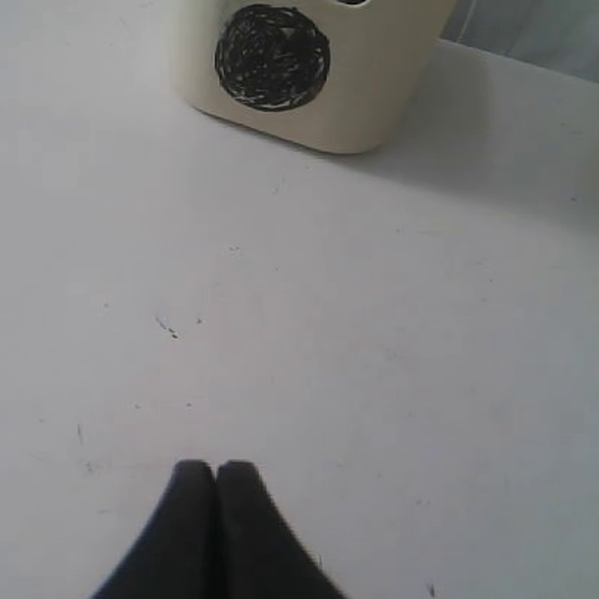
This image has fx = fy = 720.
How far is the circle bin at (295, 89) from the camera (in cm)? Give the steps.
Actual span ~ 13.4 cm
Edge pixels: (172, 76), (418, 76)
Span in pixels = 418 - 172 = 246 px
Distance from the camera = focal length * actual span / span in pixels = 720 * 13.4 / 246 = 39.2 cm
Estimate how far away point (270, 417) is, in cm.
26.6
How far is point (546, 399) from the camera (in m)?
0.303
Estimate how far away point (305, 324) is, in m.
0.307
